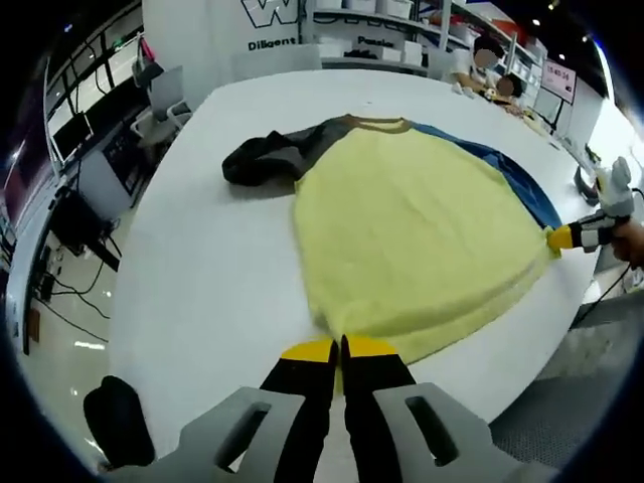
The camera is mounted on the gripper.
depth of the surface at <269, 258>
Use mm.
Roughly 194mm from the viewpoint.
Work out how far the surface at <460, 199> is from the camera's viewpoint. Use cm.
About 23.7cm.
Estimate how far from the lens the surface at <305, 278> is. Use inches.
7.1in or so.
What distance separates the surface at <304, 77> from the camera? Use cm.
Its depth is about 63.9cm.
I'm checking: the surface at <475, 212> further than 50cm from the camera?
no
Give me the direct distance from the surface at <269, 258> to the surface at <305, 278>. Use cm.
Around 4.1cm, point to point.
